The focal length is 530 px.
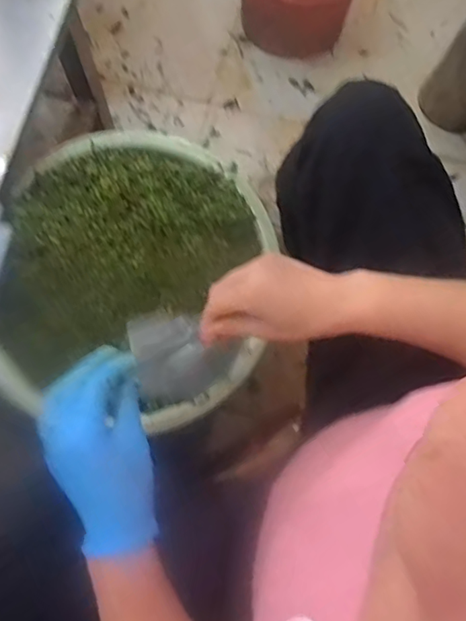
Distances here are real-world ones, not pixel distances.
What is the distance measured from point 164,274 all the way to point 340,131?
0.250 meters

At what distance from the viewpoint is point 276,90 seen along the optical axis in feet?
3.684

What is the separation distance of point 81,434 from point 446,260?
1.214ft

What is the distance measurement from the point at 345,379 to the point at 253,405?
501 mm

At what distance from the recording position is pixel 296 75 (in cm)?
113.9

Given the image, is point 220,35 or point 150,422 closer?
point 150,422

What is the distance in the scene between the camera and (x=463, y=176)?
3.629 feet

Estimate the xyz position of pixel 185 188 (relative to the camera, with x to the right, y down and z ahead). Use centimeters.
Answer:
(-6.0, -15.4, 65.2)

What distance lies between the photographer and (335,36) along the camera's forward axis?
3.701ft

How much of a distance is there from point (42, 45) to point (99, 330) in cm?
36.2

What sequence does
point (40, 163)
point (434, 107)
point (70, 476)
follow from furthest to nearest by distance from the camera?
point (434, 107) → point (40, 163) → point (70, 476)

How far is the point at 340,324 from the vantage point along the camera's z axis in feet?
1.451

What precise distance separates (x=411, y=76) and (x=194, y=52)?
48.8 centimetres

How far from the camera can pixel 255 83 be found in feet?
3.705

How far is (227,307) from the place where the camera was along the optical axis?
45.5 centimetres

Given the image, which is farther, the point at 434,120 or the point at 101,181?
the point at 434,120

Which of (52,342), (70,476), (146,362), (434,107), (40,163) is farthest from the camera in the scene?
(434,107)

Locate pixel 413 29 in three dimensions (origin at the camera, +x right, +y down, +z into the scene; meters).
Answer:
(0.415, -0.644, 1.177)

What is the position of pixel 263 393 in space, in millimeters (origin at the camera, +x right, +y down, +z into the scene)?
(54, 147, 992)

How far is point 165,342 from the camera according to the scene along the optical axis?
48.1cm

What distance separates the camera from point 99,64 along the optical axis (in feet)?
3.713

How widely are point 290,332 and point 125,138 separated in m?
0.408

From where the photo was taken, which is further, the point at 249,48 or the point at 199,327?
the point at 249,48
